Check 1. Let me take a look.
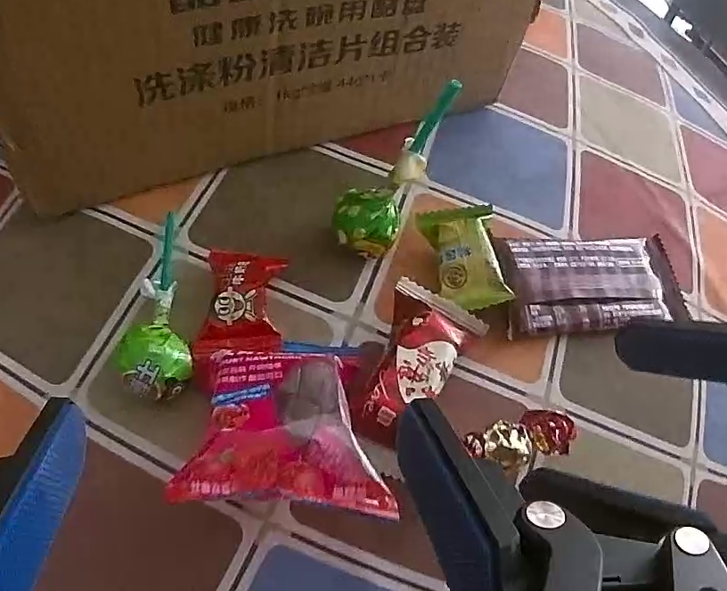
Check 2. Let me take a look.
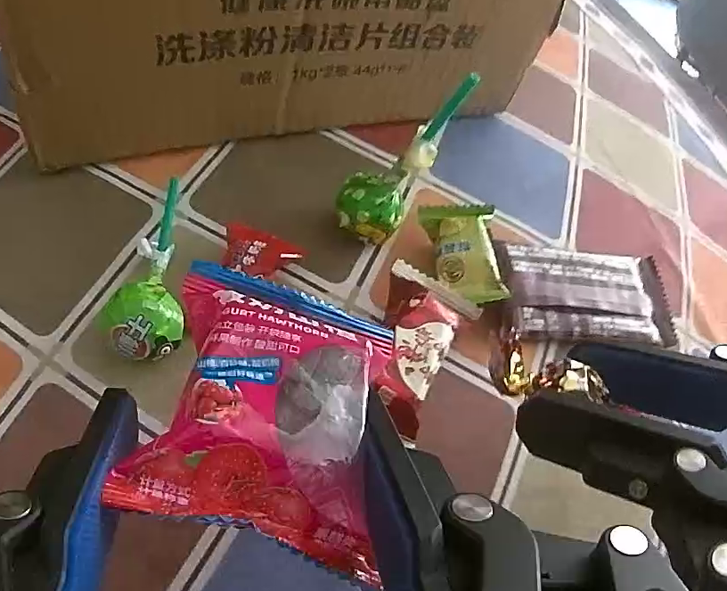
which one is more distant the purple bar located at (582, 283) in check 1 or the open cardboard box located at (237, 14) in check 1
the purple bar
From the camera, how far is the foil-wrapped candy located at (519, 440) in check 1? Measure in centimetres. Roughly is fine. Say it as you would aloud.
sixteen centimetres
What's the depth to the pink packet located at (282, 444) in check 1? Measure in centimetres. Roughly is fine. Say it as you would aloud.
thirteen centimetres
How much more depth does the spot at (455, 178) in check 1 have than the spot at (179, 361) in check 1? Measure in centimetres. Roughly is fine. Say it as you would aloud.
nine centimetres
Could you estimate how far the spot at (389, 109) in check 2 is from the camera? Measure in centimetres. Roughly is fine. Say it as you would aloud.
twenty-four centimetres
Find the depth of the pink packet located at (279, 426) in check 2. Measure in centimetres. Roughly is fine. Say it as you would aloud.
ten centimetres
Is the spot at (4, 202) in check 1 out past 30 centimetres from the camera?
no
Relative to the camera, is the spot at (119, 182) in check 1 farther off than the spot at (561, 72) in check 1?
no
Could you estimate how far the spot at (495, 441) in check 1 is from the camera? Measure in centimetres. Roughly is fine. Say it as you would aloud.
sixteen centimetres
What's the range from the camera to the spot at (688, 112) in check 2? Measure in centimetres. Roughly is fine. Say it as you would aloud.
thirty-five centimetres
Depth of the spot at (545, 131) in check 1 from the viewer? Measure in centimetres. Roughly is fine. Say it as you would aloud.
twenty-seven centimetres
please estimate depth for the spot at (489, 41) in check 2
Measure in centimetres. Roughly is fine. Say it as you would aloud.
twenty-two centimetres
